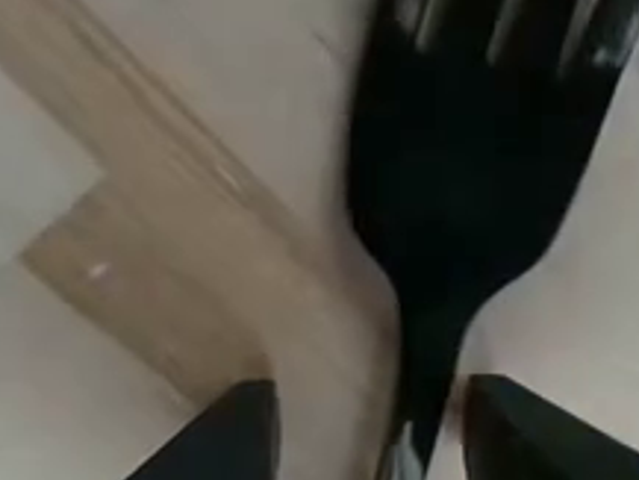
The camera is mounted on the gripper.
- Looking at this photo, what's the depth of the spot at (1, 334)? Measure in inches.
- It's about 3.8 in away.
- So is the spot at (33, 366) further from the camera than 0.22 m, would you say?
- No.
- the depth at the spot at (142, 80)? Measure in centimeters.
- I'd estimate 9.0 cm.
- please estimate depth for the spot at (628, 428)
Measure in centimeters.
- It's roughly 10.7 cm from the lens.
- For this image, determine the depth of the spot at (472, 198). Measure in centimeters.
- 9.4 cm.
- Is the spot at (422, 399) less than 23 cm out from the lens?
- Yes.
